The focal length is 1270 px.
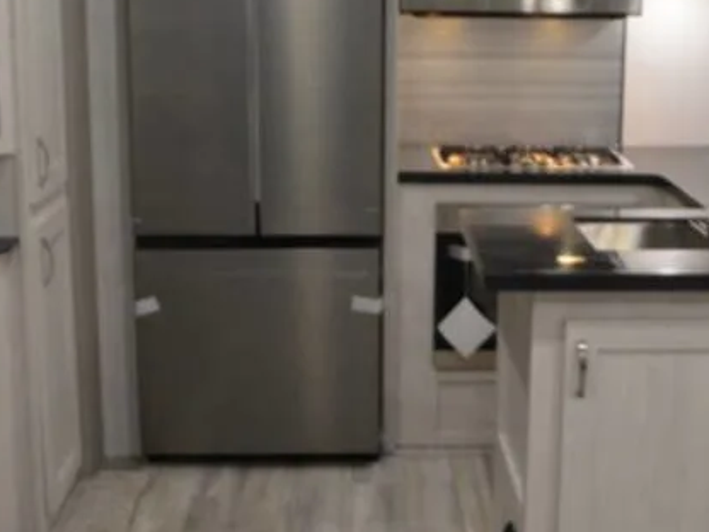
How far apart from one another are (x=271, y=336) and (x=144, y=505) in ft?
2.22

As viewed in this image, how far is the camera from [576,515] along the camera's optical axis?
2.89 meters

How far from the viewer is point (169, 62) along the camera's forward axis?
4.01 m

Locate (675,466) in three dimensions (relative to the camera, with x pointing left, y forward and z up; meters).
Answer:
(-0.73, 2.87, -0.45)

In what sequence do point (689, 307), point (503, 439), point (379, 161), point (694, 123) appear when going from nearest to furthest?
point (689, 307), point (503, 439), point (379, 161), point (694, 123)

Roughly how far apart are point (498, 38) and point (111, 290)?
5.56 ft

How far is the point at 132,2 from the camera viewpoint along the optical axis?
398 centimetres

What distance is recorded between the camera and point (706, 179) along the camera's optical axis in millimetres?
4191

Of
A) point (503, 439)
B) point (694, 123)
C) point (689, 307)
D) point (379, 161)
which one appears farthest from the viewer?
point (694, 123)

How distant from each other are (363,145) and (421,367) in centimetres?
83

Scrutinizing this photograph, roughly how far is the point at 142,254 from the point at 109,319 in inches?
11.7

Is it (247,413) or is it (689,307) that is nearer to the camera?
(689,307)

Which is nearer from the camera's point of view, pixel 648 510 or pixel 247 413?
pixel 648 510

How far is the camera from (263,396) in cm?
430

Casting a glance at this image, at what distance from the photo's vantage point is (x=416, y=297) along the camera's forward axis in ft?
14.2

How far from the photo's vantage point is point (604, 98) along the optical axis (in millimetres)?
4763

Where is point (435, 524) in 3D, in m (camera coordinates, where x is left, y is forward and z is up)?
(-0.25, 3.93, -0.79)

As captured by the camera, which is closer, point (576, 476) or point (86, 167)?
point (576, 476)

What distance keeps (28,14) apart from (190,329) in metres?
1.20

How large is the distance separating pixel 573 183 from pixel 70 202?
65.7 inches

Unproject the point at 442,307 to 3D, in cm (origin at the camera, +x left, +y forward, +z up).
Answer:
(-30, 433, -14)

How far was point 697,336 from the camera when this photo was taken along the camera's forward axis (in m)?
2.80

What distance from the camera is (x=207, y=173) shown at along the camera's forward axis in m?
4.09
